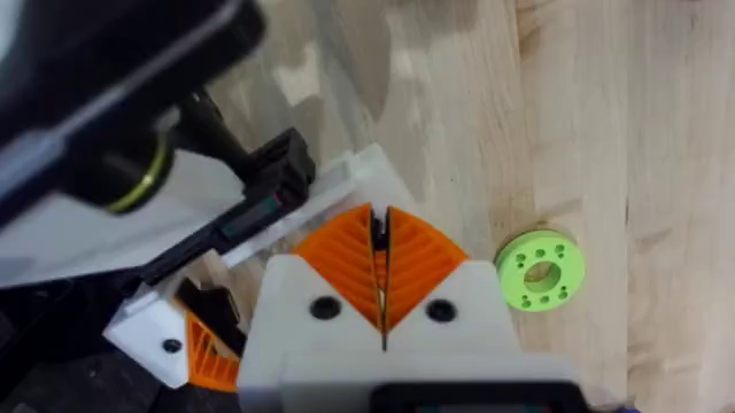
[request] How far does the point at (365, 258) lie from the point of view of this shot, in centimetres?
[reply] 16.6 cm or so.
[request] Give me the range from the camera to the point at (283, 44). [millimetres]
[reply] Looks like 336 mm.
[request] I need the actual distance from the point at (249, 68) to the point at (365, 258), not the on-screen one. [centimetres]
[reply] I'd say 23.9 cm.
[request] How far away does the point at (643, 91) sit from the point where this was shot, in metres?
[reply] Around 0.372 m.
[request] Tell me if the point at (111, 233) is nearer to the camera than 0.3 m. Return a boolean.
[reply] True
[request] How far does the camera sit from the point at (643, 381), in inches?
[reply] Depth: 20.3 in.
